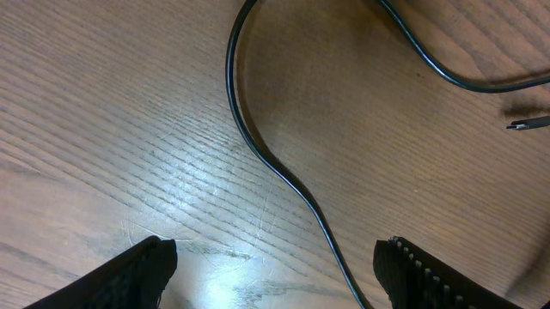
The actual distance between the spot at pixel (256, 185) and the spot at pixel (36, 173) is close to 5.8 inches.
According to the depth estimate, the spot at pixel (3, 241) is 7.7 inches from the camera.
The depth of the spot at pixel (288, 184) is 7.6 inches.
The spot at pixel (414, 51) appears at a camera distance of 7.1 inches.
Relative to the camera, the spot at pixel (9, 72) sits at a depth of 6.7 inches.
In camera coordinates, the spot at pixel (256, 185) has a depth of 7.7 inches.
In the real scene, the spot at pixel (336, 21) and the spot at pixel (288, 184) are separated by 4.3 inches, point to point.
